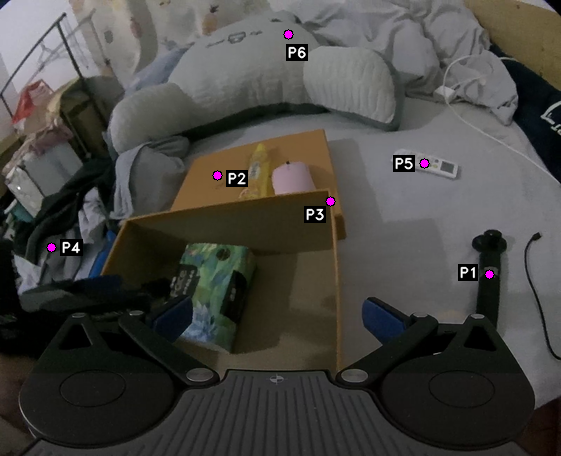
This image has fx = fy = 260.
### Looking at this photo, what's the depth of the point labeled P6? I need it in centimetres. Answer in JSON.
{"result_cm": 53.8}

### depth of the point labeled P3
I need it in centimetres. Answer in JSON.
{"result_cm": 26.0}

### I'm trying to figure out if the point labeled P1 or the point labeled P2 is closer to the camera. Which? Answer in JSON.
{"result": "point labeled P1"}

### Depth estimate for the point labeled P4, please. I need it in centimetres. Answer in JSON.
{"result_cm": 45.3}

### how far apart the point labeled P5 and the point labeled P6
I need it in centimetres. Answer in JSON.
{"result_cm": 47.7}

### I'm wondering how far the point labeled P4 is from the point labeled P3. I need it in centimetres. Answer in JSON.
{"result_cm": 62.3}

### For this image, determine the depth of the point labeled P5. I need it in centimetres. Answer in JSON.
{"result_cm": 40.5}

